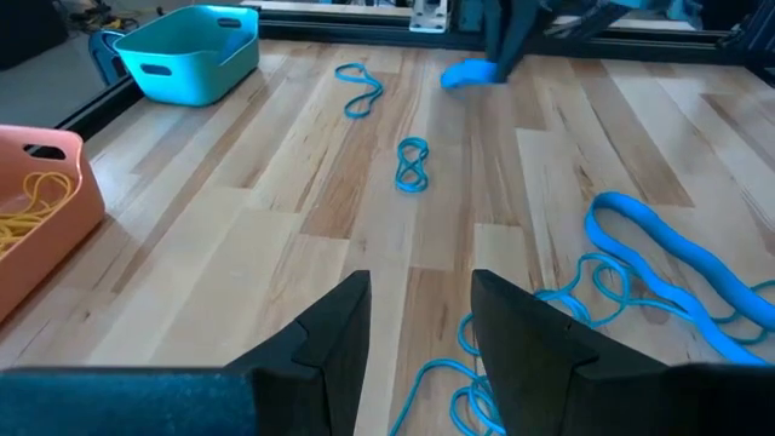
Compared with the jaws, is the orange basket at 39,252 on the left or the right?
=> left
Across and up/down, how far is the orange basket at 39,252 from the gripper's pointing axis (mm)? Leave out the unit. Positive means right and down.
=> -225, 43
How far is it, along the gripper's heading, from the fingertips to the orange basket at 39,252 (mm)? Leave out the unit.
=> 119
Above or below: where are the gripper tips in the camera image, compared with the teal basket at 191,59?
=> below
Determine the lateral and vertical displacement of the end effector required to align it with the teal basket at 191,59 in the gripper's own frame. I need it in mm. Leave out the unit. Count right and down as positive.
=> -202, -74
